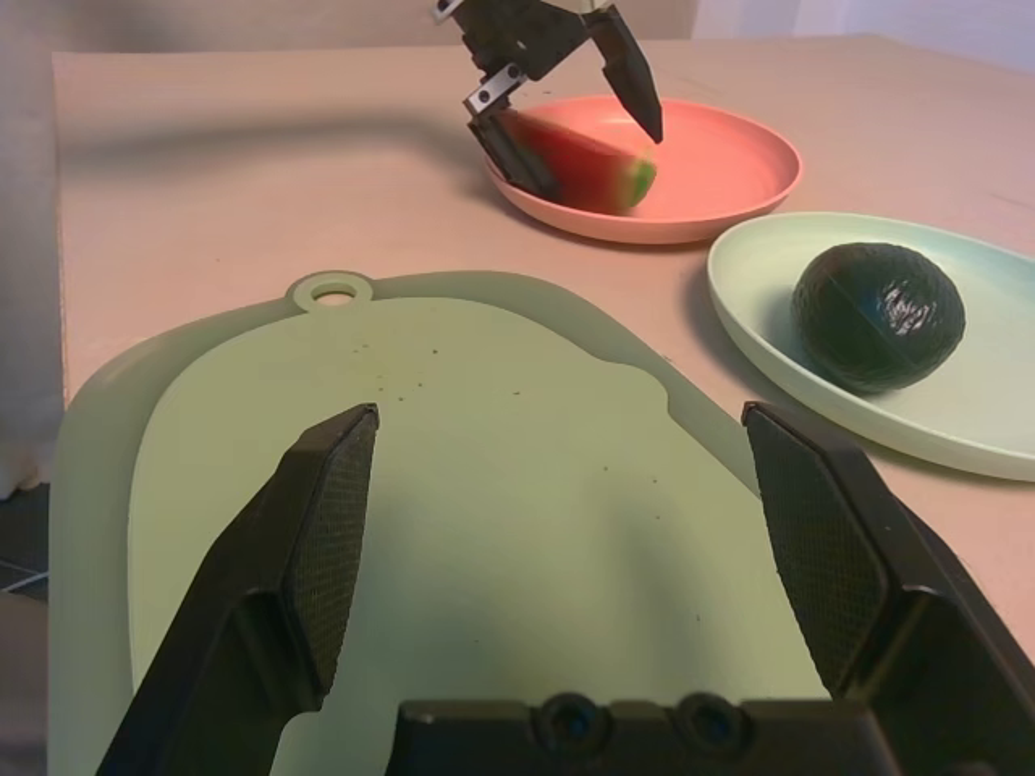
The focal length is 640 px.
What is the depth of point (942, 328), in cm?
21.7
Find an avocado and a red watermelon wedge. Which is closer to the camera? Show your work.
Avocado: at (878, 314), depth ~ 21.8 cm
Red watermelon wedge: at (602, 178), depth ~ 34.9 cm
Depths: 21.8 < 34.9
Closer to the camera: avocado
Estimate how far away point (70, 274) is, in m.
0.282
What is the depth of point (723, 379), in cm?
25.1
